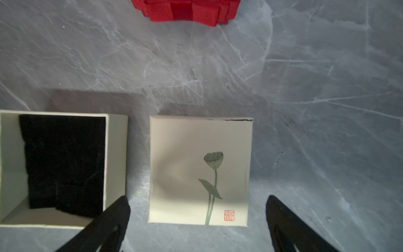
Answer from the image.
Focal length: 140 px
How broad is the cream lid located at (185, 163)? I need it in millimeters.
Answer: 84 millimeters wide.
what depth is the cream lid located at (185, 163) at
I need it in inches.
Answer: Around 4.7 inches.
